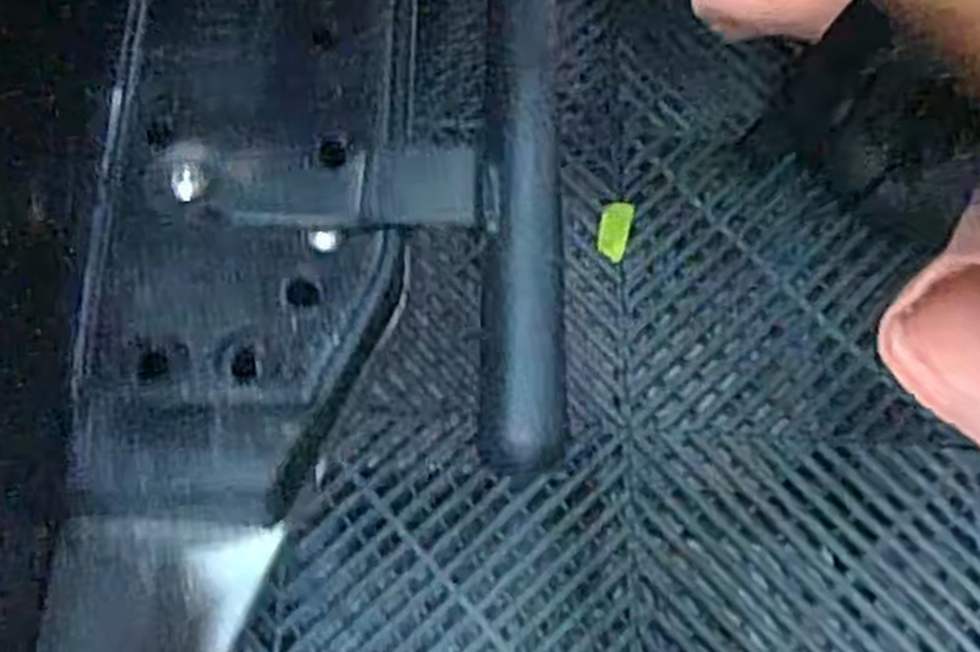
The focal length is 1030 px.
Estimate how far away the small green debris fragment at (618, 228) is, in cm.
65.8
